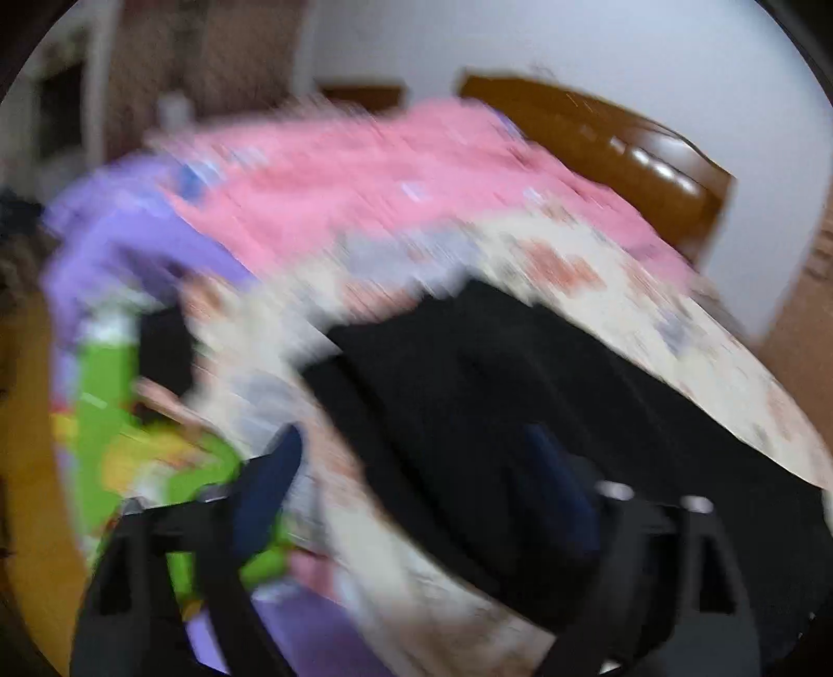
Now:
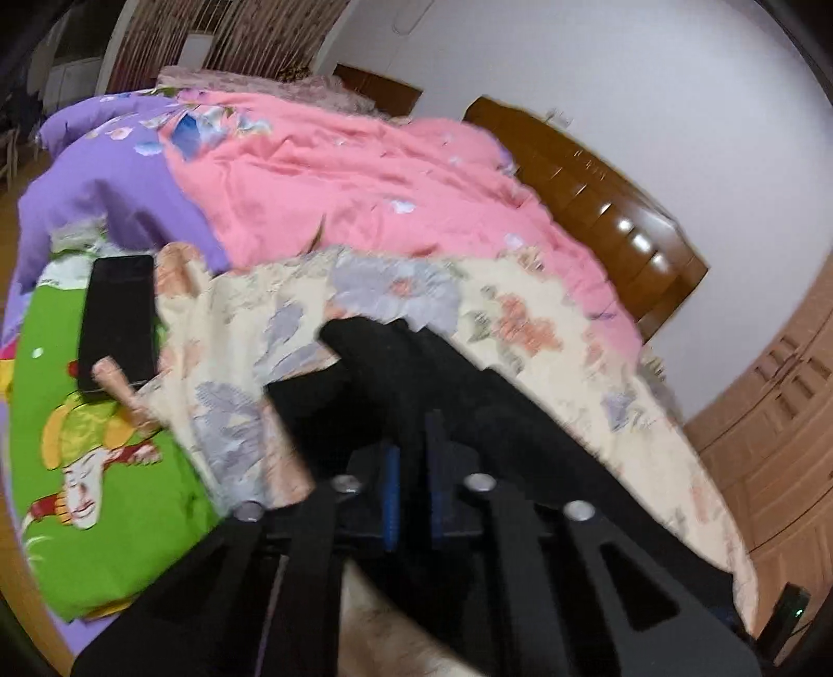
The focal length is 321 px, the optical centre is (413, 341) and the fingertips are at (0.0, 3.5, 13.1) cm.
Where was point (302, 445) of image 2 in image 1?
[335, 416]
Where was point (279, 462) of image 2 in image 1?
[316, 432]
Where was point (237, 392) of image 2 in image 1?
[276, 384]
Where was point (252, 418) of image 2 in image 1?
[289, 400]
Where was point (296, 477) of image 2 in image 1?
[335, 445]
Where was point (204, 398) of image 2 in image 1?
[246, 395]
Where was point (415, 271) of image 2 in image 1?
[432, 241]
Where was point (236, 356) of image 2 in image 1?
[271, 354]
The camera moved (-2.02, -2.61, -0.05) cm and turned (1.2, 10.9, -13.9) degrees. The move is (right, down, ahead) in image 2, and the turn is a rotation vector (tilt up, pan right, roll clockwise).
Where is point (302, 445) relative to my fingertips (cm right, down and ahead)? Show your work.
Match in image 1: (335, 416)
Lens distortion: too large to triangulate
Depth ≈ 14.8 cm
Right of the camera ≈ -5.6 cm
Down from the camera ≈ 5.2 cm
From the fingertips = (right, down, depth) - fingertips = (-5.6, 5.2, 14.8) - (0.0, 3.5, 13.1) = (-5.6, 1.7, 1.7) cm
Between the fingers? no
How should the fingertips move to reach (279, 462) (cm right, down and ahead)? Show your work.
Match in image 1: (316, 432)
Lens distortion: too large to triangulate
Depth ≈ 14.8 cm
Right of the camera ≈ -7.0 cm
Down from the camera ≈ 6.3 cm
From the fingertips = (right, down, depth) - fingertips = (-7.0, 6.3, 14.8) - (0.0, 3.5, 13.1) = (-7.0, 2.8, 1.7) cm
Between the fingers? no
